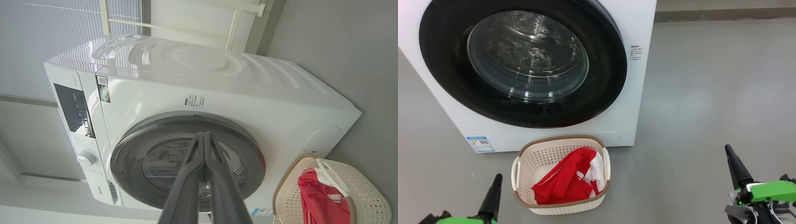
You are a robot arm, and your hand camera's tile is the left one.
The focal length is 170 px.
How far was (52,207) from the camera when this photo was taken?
2018 millimetres

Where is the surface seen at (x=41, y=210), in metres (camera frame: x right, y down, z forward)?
(-1.949, 1.224, 1.966)

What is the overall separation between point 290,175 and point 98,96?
613mm

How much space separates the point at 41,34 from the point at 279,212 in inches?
74.45

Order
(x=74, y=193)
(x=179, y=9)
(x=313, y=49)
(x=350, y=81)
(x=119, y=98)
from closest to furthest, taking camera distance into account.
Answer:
(x=119, y=98) → (x=350, y=81) → (x=313, y=49) → (x=179, y=9) → (x=74, y=193)

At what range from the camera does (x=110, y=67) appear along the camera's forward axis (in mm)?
403

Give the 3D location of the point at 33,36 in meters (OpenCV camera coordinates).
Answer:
(-1.301, -0.590, 1.240)

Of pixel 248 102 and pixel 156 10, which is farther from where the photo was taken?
pixel 156 10

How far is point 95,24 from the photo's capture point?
120.6 cm

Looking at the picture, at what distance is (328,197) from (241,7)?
41.87 inches

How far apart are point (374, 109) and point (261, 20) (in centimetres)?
83.3

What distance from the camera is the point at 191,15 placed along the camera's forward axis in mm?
1097

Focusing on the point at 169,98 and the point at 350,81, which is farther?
the point at 350,81

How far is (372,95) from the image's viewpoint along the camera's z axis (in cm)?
43.0

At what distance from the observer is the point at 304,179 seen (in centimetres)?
44.4

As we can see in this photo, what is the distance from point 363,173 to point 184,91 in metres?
0.515

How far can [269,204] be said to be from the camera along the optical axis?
27.15 inches

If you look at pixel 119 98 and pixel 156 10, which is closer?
pixel 119 98

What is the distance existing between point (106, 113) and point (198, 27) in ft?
3.111

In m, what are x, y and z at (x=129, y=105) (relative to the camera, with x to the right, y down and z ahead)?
(-0.174, -0.017, 0.415)

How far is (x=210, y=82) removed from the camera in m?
0.425

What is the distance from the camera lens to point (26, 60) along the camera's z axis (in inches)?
52.90

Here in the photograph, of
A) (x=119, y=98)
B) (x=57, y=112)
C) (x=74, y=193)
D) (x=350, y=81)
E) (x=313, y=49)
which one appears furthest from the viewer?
(x=74, y=193)
